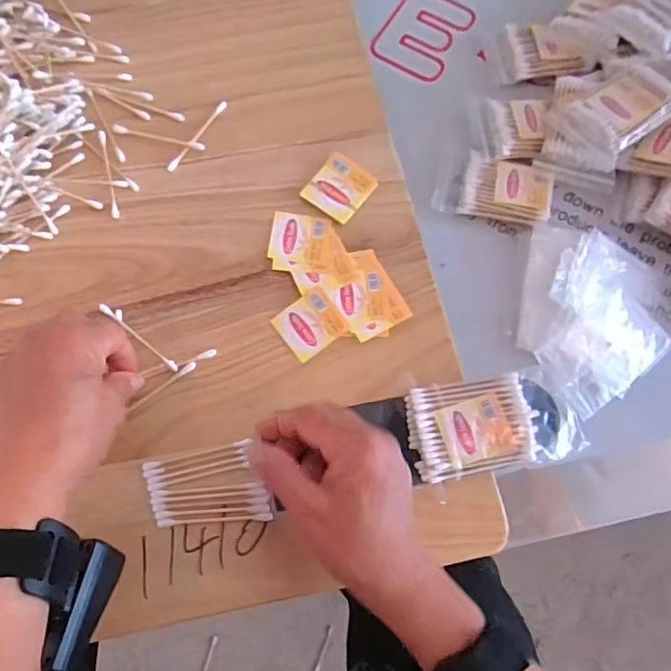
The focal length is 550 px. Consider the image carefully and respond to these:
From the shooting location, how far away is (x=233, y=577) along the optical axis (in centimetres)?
32.9

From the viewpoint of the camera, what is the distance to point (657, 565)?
0.871 meters

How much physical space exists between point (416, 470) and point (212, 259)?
205 millimetres

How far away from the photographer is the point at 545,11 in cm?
54.9

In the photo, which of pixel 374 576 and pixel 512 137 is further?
pixel 512 137

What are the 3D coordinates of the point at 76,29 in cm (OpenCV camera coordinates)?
(-20.5, -23.9, 44.6)

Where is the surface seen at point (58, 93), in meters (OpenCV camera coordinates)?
(-0.210, -0.180, 0.420)

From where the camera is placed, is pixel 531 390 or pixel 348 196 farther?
pixel 348 196

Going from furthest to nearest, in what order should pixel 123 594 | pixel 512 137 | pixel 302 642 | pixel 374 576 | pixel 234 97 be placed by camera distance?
pixel 302 642 > pixel 512 137 > pixel 234 97 > pixel 123 594 > pixel 374 576

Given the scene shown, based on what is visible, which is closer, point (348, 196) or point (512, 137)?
point (348, 196)

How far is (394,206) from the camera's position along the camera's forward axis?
427 millimetres

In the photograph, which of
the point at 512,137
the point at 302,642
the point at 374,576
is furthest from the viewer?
the point at 302,642

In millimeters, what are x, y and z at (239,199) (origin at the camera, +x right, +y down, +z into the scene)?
(-73, -99, 419)

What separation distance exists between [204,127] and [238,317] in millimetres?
156

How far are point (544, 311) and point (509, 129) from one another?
0.159 m

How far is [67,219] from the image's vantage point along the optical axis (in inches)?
15.63

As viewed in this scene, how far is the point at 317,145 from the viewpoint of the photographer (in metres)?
0.438

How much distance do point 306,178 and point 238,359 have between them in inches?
5.84

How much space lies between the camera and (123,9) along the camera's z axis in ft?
1.508

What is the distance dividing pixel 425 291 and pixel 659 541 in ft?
2.395

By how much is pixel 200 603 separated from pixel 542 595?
68.2cm

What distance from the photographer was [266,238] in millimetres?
412

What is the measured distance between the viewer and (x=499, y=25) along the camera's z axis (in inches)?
21.77
